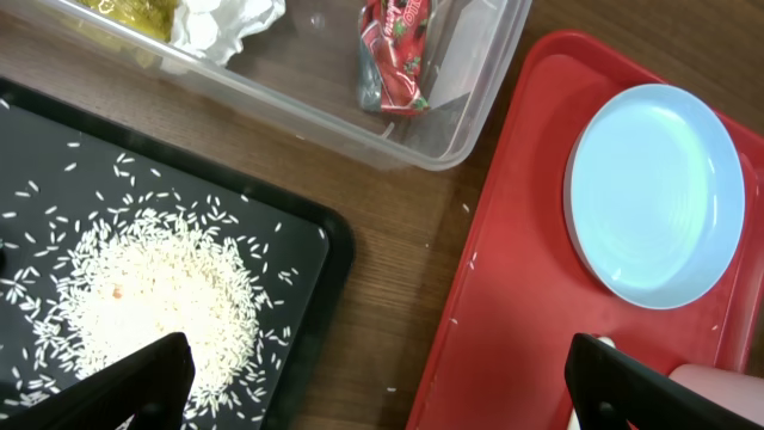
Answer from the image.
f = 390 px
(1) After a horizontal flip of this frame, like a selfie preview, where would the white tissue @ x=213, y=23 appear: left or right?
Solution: right
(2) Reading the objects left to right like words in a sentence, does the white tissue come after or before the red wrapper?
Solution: before
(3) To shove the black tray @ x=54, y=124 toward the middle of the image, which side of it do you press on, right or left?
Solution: left
